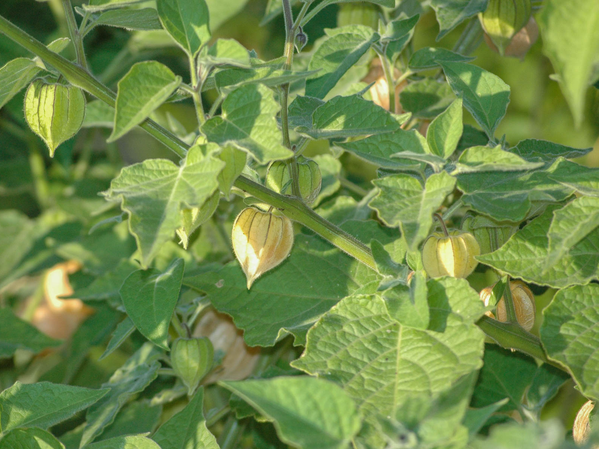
How far is the green unripe husk @ (54, 112) from where the picture was taken?
(A) 11.5cm (B) 24.4cm (C) 51.8cm (D) 109.9cm
-> C
checking depth order, pixel (218, 321) or the yellow papery husk @ (261, 241) nearer the camera?
(A) pixel (218, 321) (B) the yellow papery husk @ (261, 241)
-> B
Looking at this photo, what's the depth of pixel (480, 2)?
(A) 59.3cm (B) 108.5cm (C) 364.2cm (D) 198.8cm
-> A
Is pixel (18, 335) farther from the camera than pixel (454, 249), or is it the other way around?
(A) pixel (454, 249) (B) pixel (18, 335)
-> B
Find the real distance, not the image one, between the yellow papery husk @ (261, 241) and the green unripe husk @ (54, 112).
(A) 6.1cm (B) 12.1cm (C) 3.0cm (D) 24.2cm
-> B
